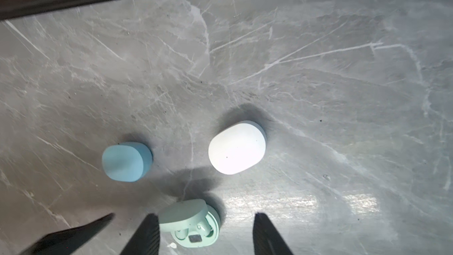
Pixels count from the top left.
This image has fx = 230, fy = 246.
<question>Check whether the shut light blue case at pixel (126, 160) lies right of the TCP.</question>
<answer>No</answer>
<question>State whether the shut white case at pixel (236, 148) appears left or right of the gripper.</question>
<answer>Right</answer>
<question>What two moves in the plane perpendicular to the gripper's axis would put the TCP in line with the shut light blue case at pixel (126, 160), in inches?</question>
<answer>3.5 in left and 3.6 in down</answer>
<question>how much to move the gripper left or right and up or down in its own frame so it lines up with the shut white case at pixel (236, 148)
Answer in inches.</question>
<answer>1.2 in right and 2.0 in down</answer>
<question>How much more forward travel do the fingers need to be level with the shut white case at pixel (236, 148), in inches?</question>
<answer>Approximately 4.3 in</answer>
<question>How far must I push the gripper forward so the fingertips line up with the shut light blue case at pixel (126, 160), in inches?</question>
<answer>Approximately 5.5 in</answer>
